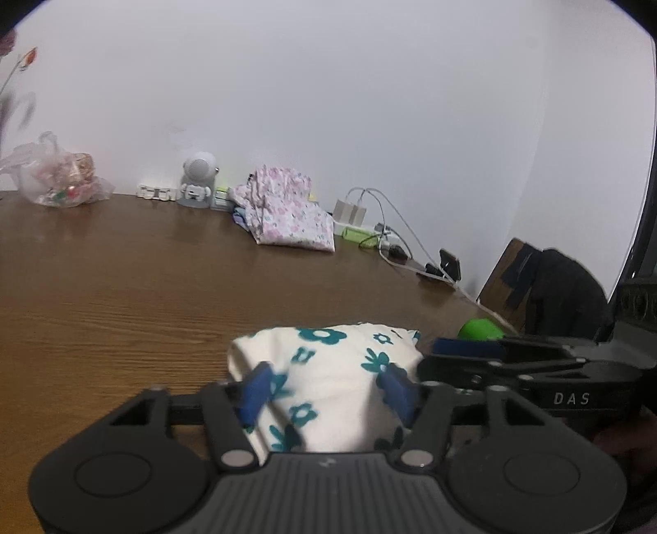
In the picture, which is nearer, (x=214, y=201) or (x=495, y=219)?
(x=214, y=201)

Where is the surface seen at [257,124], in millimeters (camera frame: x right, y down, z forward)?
(-177, -432, 667)

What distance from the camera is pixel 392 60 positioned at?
2.244 ft

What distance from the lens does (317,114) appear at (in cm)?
70.8

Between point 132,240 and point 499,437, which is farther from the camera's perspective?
point 132,240

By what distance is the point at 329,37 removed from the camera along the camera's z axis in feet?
1.956

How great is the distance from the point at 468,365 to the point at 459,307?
440 millimetres

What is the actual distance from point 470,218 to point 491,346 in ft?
3.429

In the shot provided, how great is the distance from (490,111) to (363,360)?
118.6 centimetres

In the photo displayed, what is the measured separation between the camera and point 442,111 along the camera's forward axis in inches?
32.33

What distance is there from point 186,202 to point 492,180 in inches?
43.54

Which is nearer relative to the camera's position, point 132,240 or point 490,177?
point 132,240

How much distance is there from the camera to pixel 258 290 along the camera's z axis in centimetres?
37.0

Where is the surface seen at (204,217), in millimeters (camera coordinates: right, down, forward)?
(-262, -168, 596)

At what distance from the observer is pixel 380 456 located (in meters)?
0.061

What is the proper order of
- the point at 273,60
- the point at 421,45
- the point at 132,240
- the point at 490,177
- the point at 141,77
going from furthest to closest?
the point at 490,177 → the point at 421,45 → the point at 273,60 → the point at 141,77 → the point at 132,240

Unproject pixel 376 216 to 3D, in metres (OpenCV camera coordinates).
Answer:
(0.151, -0.245, 0.914)

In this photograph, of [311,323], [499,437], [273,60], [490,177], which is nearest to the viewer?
[499,437]

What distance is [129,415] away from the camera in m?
0.076

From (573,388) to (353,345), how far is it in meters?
0.127

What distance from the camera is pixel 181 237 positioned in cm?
45.1

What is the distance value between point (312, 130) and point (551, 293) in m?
0.849

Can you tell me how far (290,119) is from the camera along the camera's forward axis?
2.264 feet
